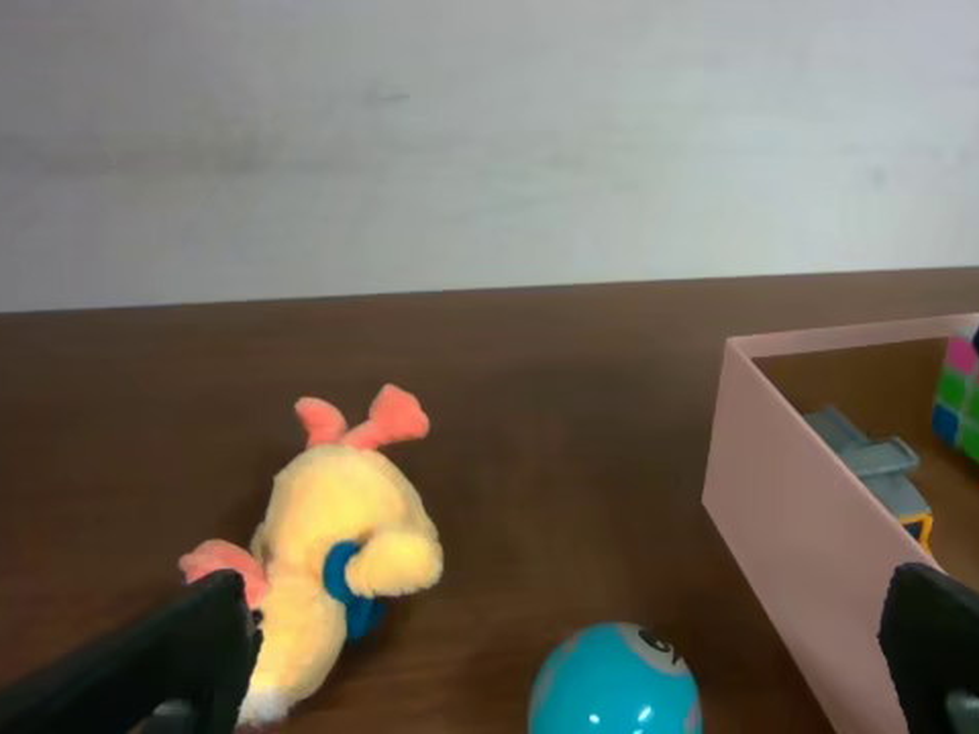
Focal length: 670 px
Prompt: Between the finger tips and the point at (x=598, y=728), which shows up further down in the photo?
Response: The point at (x=598, y=728) is further down in the photo.

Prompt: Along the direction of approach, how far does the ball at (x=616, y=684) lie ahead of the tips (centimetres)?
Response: 7.2 centimetres from the fingertips.

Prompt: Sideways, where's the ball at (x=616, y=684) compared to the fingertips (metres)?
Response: My estimate is 0.013 metres to the right.

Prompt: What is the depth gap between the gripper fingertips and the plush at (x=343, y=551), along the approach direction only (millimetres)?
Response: Approx. 134 millimetres.

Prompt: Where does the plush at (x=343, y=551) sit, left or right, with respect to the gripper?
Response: The answer is left.

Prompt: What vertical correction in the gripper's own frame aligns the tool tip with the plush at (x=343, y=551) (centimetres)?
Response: Shift 11.0 centimetres down.

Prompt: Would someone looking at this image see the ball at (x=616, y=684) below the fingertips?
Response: Yes.

